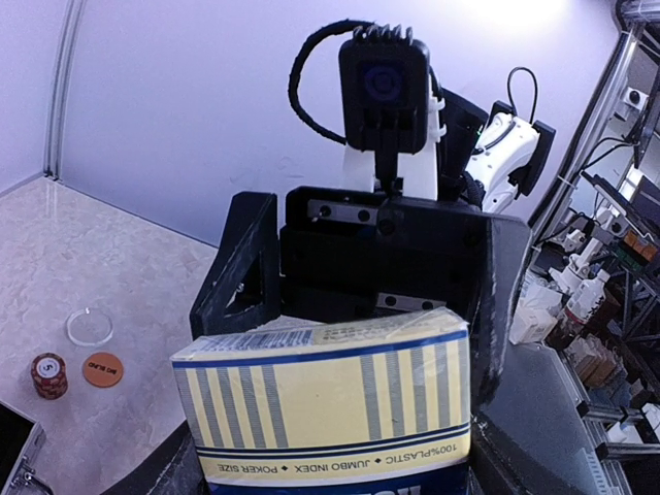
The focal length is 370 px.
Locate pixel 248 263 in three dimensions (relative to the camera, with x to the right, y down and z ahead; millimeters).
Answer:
(-34, 6, 146)

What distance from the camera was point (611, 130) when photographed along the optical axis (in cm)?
51.7

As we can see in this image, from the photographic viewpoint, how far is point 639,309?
2.120 meters

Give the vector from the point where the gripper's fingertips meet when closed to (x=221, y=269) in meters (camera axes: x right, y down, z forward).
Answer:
(-0.042, -0.043, 0.037)

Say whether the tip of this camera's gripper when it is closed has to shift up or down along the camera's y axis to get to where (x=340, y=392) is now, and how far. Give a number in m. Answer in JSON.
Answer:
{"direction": "up", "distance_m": 0.021}

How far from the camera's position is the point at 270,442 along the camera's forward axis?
0.232 feet

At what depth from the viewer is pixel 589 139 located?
545 mm

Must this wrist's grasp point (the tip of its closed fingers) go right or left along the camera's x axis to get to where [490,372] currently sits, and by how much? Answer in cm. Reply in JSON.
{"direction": "right", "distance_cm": 4.4}

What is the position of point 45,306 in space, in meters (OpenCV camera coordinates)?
(-0.372, 0.077, 0.370)

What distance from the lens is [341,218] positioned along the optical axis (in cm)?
18.3

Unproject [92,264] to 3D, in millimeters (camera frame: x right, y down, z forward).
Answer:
(-362, 25, 471)

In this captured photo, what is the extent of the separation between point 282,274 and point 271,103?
481 millimetres

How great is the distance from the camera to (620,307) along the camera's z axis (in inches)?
86.40

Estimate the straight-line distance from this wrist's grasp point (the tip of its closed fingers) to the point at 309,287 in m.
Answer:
0.102

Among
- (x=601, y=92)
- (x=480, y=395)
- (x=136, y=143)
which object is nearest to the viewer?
(x=480, y=395)

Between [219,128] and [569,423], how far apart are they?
2.814 ft

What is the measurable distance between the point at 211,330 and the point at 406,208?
0.321 feet

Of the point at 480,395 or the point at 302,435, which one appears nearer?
the point at 302,435

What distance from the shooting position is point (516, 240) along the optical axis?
0.436 feet

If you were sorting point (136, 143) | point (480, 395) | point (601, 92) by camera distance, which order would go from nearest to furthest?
1. point (480, 395)
2. point (601, 92)
3. point (136, 143)

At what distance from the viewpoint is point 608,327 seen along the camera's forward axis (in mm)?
2137

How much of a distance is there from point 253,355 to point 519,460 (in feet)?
0.201

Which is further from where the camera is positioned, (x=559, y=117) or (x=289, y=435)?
(x=559, y=117)

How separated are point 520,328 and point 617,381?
6.886ft

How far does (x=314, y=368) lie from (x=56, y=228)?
0.630 metres

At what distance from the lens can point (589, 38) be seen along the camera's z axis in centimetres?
46.7
